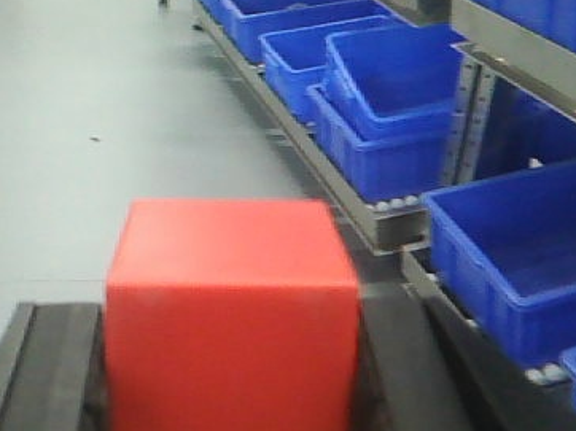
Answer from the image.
Work out how far the red block at column 231, row 349 is from the camera's viewpoint. Reply in plain English. -> The camera is 0.11 meters from the red block at column 231, row 349.
Estimate the distance between the camera and the surface at column 494, row 26. Reply in plain English. -> 1.30 meters, roughly.
closer one? the surface at column 72, row 151 / the surface at column 306, row 380
Reply in plain English. -> The nearer one is the surface at column 306, row 380.
Estimate the distance between the camera and the surface at column 180, row 368. Reply in plain English. -> Around 0.11 meters.
the surface at column 86, row 35 or the surface at column 271, row 135 nearer to camera
Reply in plain English. -> The surface at column 271, row 135, I think.
Check: the surface at column 153, row 10 nearer than 2 meters to camera? Return a boolean. -> False
Please estimate how far the red block at column 231, row 349 lies from the surface at column 494, row 26. Reply in plain English. -> Close to 1.29 meters.
